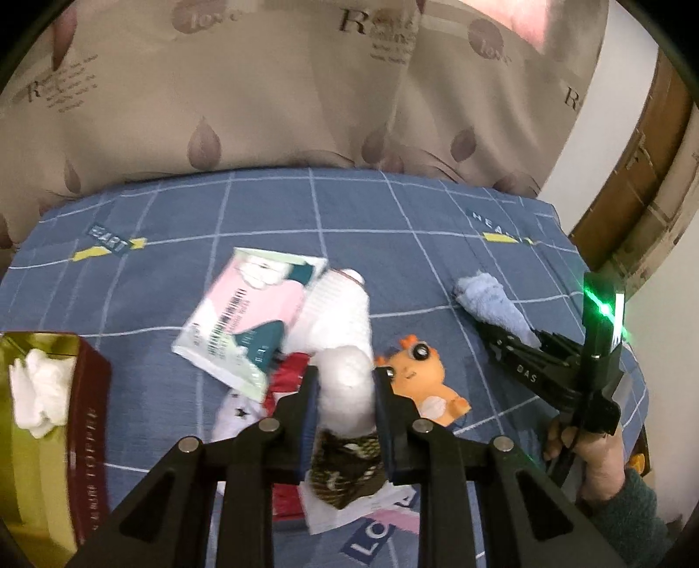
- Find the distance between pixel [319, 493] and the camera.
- 13.0 cm
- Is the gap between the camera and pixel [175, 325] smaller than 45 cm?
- Yes
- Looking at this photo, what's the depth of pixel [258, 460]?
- 5.8 cm
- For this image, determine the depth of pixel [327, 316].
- 19.9 cm
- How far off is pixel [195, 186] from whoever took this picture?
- 32.8 cm
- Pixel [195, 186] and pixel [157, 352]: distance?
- 26.2 cm
